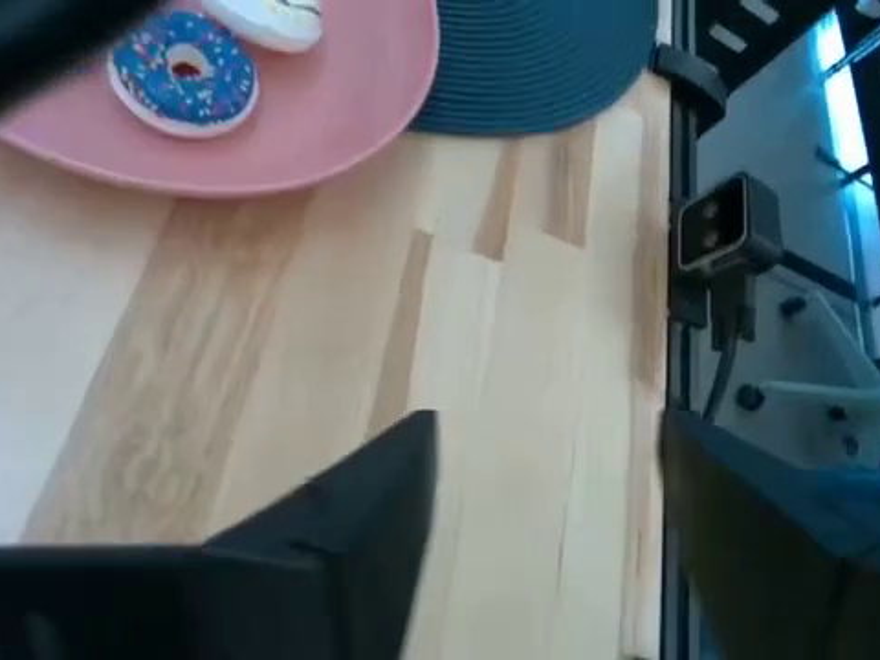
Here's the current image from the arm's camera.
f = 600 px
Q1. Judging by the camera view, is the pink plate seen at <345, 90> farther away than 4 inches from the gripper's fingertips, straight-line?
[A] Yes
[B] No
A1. A

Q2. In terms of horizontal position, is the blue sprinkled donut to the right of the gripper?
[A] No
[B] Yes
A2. A

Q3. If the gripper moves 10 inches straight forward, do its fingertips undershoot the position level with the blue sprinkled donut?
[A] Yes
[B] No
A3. B

